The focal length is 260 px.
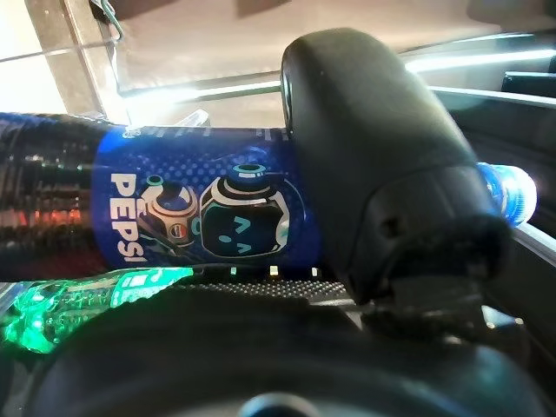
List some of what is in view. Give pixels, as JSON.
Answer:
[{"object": "blue label", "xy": [201, 221]}]

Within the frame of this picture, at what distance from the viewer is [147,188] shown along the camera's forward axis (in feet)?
0.287

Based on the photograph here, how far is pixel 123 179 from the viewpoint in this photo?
3.45 inches

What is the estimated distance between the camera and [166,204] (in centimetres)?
8.8

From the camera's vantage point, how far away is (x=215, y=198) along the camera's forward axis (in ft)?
0.288

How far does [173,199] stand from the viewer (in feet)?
0.287

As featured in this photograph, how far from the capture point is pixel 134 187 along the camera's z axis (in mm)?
88

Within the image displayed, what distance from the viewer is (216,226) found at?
0.089m
